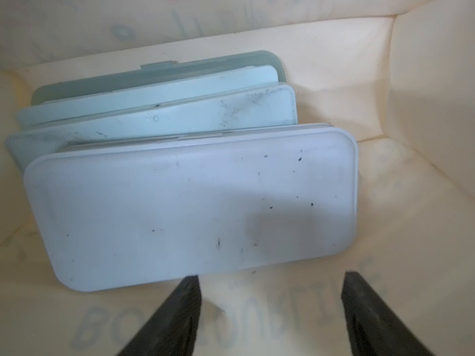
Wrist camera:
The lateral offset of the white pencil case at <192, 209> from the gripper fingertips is 5.2 cm left.
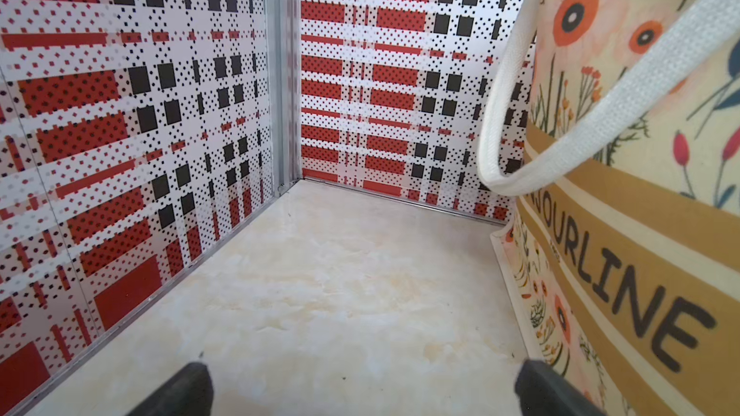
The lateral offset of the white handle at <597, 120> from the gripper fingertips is 10.1 cm right.
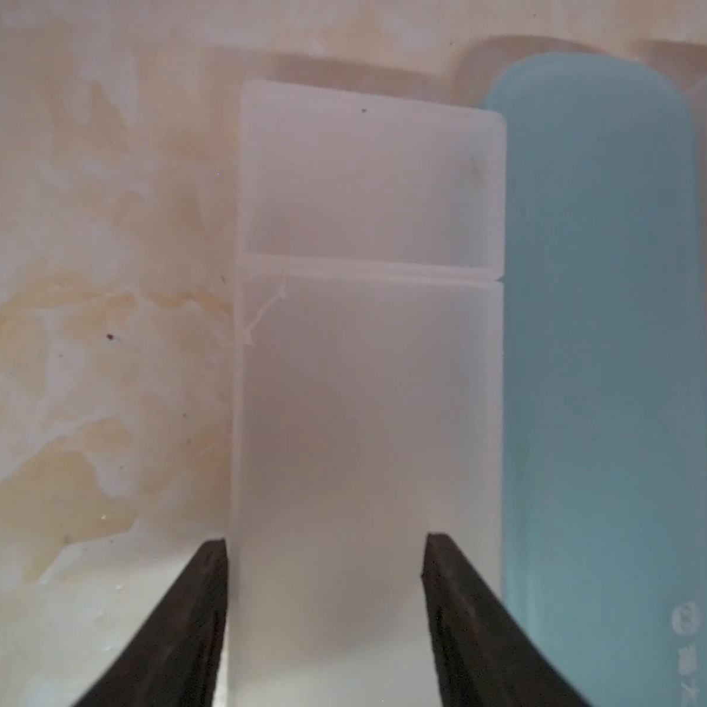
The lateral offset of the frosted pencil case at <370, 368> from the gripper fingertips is 1.3 cm right.
